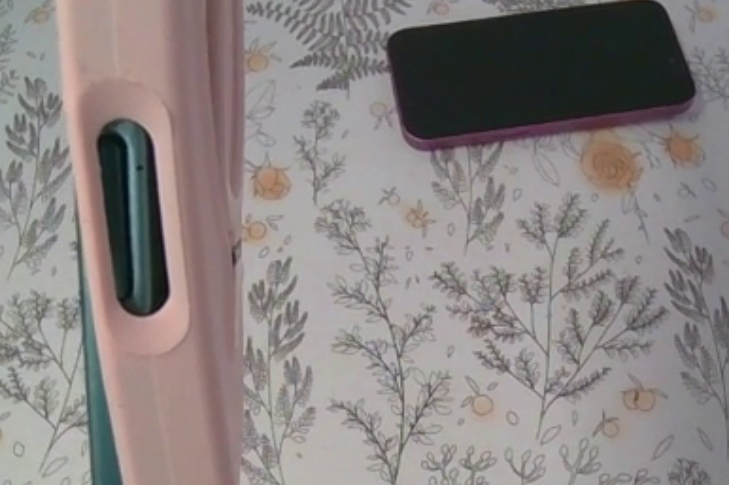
how long is the spare dark phone at (x=542, y=70) actually, not in the image
Give it in centimeters. 14.7 cm
Roughly how far is the floral table at (x=622, y=391) from the spare dark phone at (x=542, y=70) in the actual scene? Give it in centimeters. 16.8 cm
Give me the depth of the spare dark phone at (x=542, y=70). Give it in centimeters. 40.2 cm
